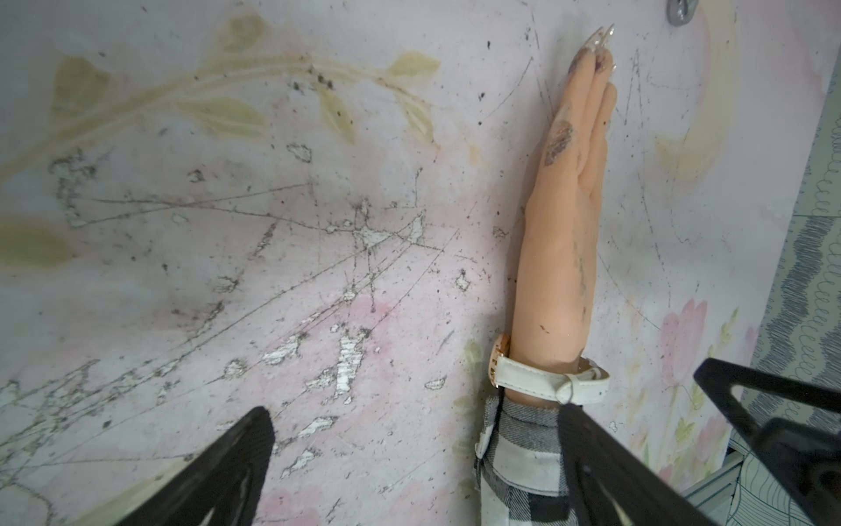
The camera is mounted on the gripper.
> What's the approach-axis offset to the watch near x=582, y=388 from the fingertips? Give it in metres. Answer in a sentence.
Depth-wise, along the approach, the watch near x=582, y=388 lies in front of the fingers by 0.053 m.
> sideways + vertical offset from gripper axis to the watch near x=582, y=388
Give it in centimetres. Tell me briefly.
Go 9.3 cm to the right and 4.7 cm down.
